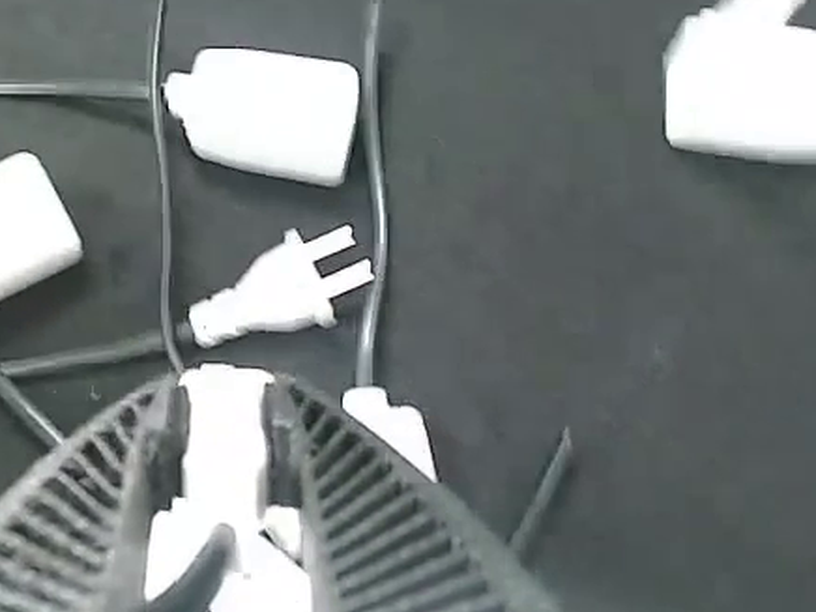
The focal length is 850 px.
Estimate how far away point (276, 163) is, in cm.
25.8
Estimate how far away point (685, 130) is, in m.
0.255
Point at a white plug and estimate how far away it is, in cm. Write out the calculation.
Pixel: (281, 294)
Opposite edges: (215, 294), (368, 268)
Span in pixels = sqrt((368 - 215)**2 + (294 - 268)**2) = 155 px
Real span ~ 4.5 cm
Distance = focal length * real span / span in pixels = 850 * 4.5 / 155 = 24.7 cm
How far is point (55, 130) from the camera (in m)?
0.279
